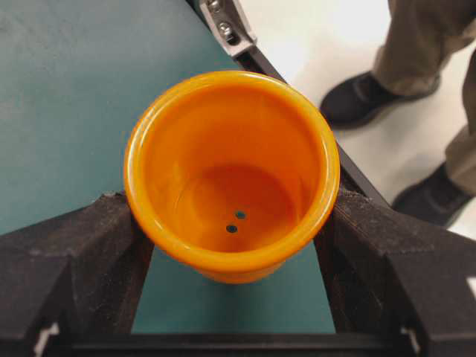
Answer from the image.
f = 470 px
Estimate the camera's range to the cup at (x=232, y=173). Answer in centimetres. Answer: 16.3 centimeters
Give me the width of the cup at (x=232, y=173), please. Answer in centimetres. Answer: 5.5 centimeters
